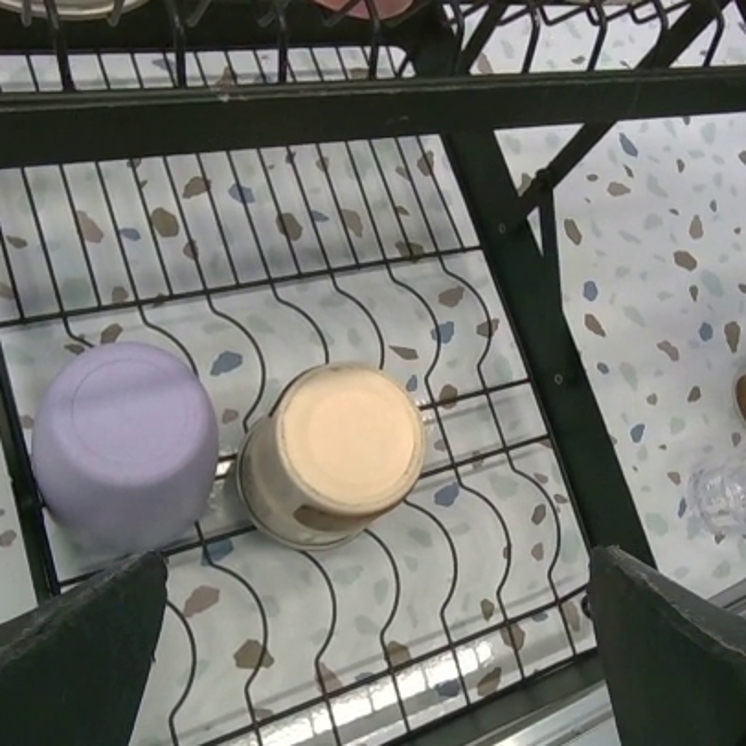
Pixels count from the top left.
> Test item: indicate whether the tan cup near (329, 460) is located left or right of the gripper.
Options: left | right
left
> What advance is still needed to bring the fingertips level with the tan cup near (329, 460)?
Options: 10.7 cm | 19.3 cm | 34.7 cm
10.7 cm
